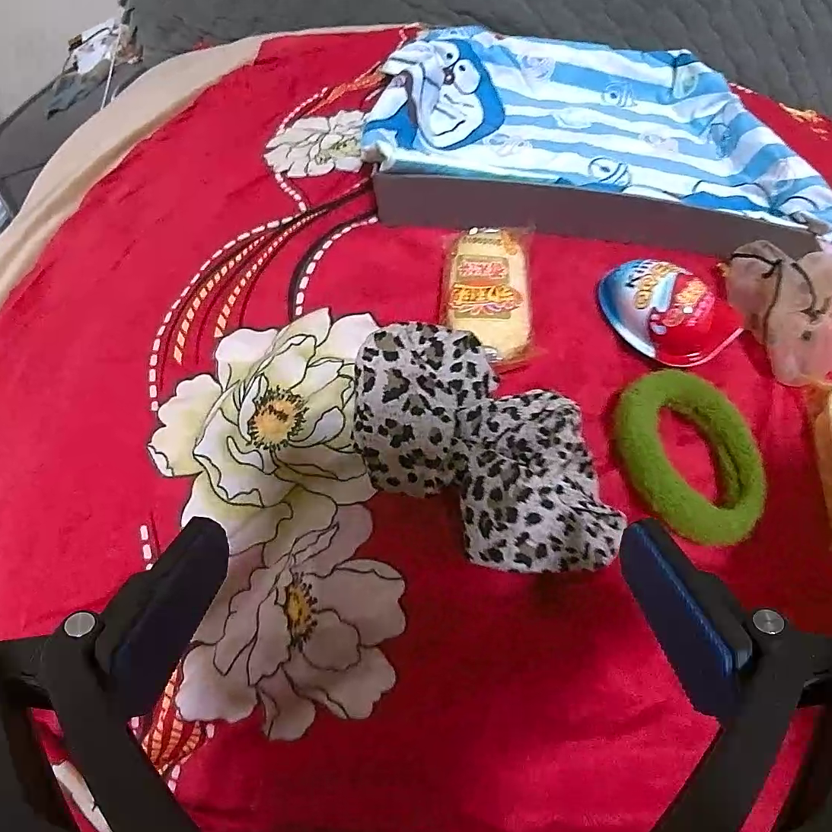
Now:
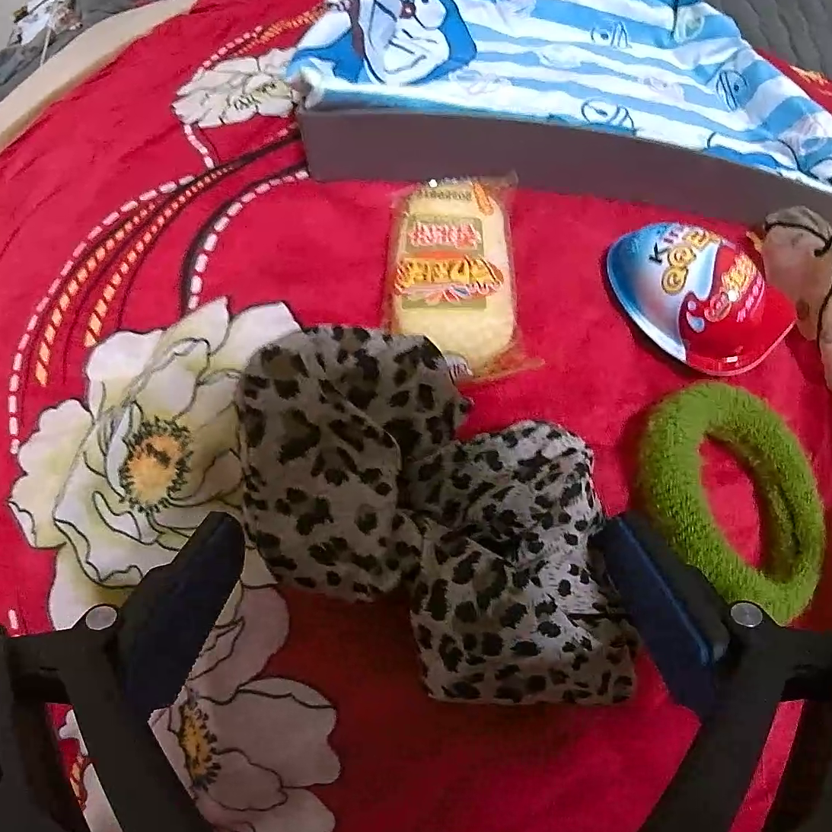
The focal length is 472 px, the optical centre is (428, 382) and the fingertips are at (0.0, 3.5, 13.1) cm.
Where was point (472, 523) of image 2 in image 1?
[499, 450]
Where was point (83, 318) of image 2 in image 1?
[212, 316]
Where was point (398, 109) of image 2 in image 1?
[448, 176]
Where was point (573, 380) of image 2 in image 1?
[570, 366]
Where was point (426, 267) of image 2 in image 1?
[470, 291]
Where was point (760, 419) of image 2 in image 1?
[707, 396]
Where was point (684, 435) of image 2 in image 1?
[646, 404]
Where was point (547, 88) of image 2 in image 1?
[561, 149]
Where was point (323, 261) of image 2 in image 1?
[395, 284]
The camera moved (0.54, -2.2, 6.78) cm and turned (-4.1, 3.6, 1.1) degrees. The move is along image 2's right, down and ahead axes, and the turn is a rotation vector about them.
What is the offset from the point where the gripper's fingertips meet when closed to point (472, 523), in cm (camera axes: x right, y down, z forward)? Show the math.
Match in image 1: (499, 450)
Lens distortion: small
Without the rotation = (499, 450) rotated by (4.1, -3.6, -1.1) degrees = (469, 414)
Parallax in y = 414 - 523 = -109 px
Pixels from centre = 414 - 382 = 32 px
Depth = (focal length * move down - pixels from centre * move ahead) / parallax = (472 * (-2.2) - 32 * 6.78) / (-109) = (-1038.4 - 216.96) / (-109) = -1255.36 / (-109) = 11.5 cm
Right of the camera = (x - centre x) * depth / focal length = (472 - 428) * 11.5 / 472 = 1.1 cm
Down from the camera = (y - centre y) * depth / focal length = (523 - 382) * 11.5 / 472 = 3.4 cm
From the fingertips = (right, down, depth) - fingertips = (1.1, 3.4, 11.5) - (0.0, 3.5, 13.1) = (1.1, -0.1, -1.6) cm
Would closing now pinch that exact spot? yes
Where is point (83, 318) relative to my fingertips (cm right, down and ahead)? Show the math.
Match in image 1: (212, 316)
Lens distortion: too large to triangulate
Depth: about 14.2 cm
Right of the camera: about -13.1 cm
Down from the camera: about -2.4 cm
From the fingertips = (right, down, depth) - fingertips = (-13.1, -2.4, 14.2) - (0.0, 3.5, 13.1) = (-13.1, -5.9, 1.1) cm
Would closing now pinch that exact spot? no
